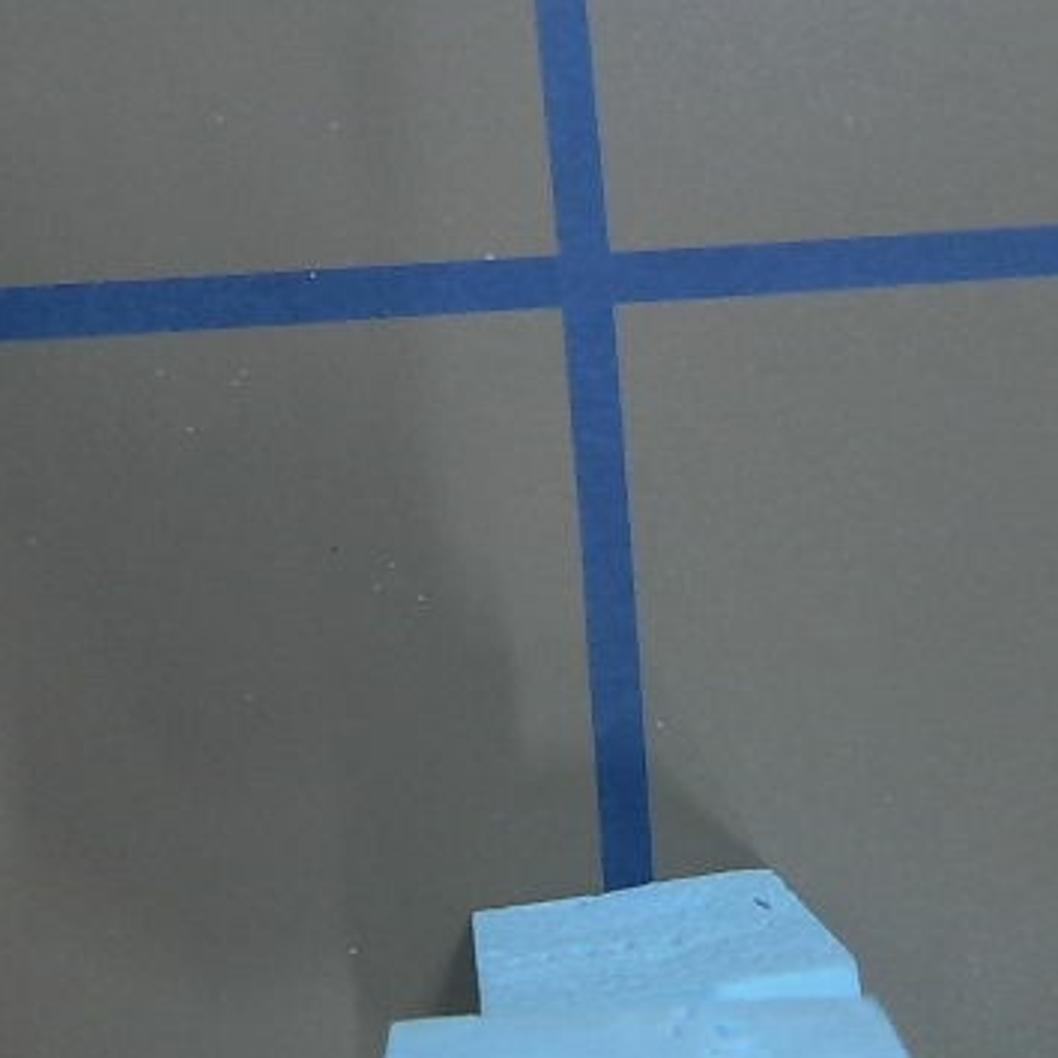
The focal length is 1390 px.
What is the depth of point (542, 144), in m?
0.266
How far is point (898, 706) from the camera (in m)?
0.274
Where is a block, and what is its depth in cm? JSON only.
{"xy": [724, 933], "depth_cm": 23.6}
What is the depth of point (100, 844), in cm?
25.9
